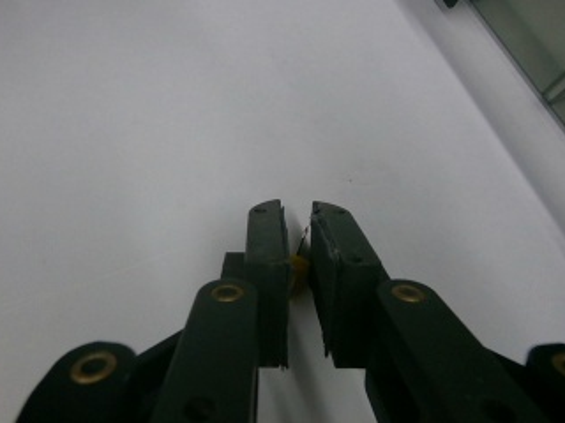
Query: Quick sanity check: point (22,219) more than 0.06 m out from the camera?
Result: Yes.
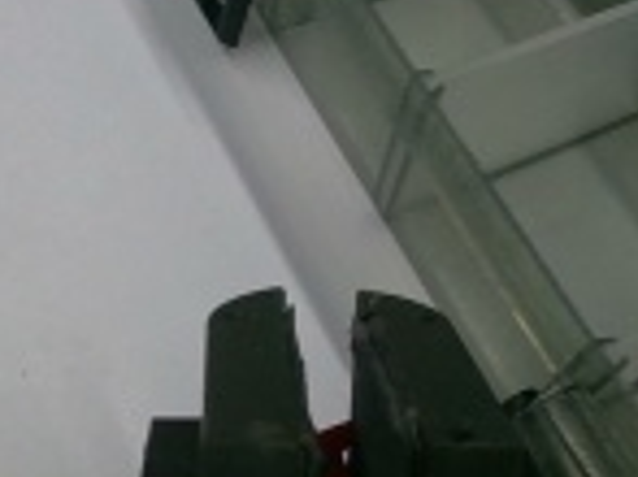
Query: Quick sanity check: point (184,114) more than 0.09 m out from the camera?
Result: Yes.
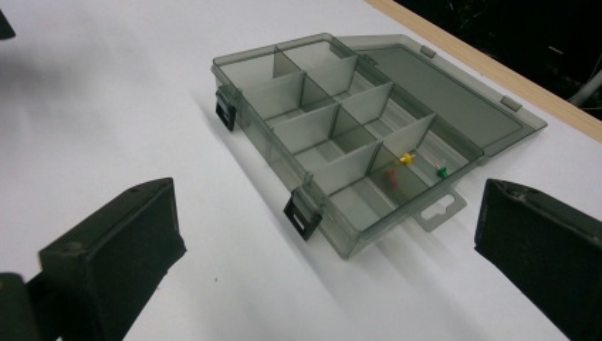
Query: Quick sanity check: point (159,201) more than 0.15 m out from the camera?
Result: No.
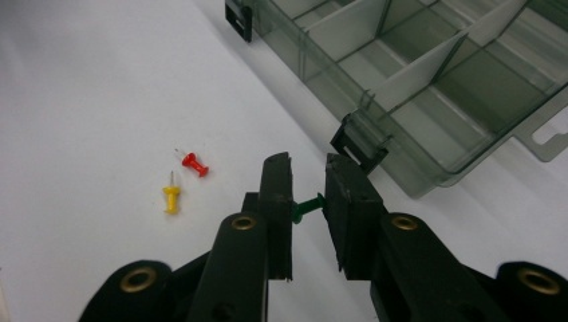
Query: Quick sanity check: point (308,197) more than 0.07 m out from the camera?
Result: Yes.
